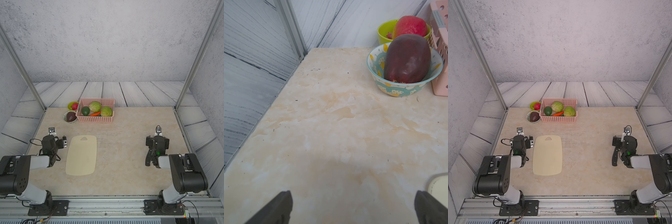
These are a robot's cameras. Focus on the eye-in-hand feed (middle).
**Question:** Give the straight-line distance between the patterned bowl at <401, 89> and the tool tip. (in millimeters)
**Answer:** 160 mm

